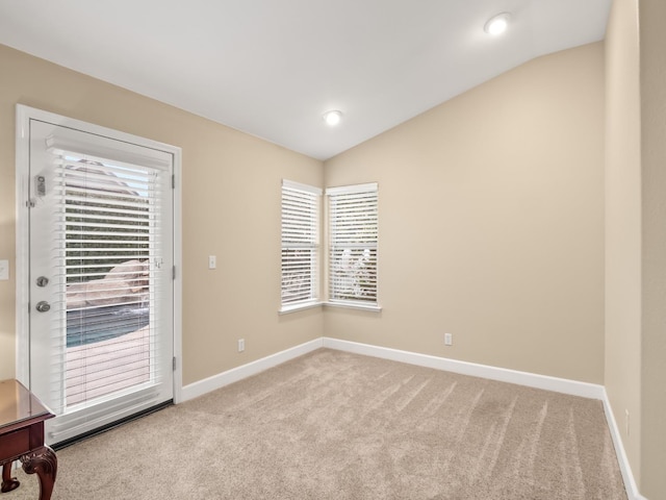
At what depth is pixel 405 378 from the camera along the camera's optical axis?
3443 mm

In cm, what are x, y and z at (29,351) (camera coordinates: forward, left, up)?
(206, 181, -60)

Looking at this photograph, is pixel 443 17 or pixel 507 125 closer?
pixel 443 17

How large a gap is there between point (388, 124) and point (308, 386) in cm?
290

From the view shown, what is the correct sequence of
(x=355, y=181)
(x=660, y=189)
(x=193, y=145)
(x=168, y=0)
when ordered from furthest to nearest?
(x=355, y=181) > (x=193, y=145) > (x=168, y=0) > (x=660, y=189)

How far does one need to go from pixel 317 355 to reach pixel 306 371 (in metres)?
0.54

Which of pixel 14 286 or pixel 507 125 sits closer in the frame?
pixel 14 286

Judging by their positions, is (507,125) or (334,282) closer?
(507,125)

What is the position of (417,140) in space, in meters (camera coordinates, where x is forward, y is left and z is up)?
(3.84, -0.94, 1.22)

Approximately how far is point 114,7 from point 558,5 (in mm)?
2987

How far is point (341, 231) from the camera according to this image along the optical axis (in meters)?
4.45

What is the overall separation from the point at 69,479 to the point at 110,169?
1918 millimetres

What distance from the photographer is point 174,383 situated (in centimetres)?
285

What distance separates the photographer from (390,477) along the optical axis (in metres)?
1.96

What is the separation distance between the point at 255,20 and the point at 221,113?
3.43ft

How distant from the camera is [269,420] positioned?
8.52 feet

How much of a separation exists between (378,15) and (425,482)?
2905 mm

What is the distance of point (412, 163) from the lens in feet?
12.7

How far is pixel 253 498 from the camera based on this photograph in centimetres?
179

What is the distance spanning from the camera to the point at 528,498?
1796 millimetres

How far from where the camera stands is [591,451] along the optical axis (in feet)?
7.22

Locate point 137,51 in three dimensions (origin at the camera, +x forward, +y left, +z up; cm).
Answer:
(222, 125, 127)

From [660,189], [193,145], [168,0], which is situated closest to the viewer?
[660,189]
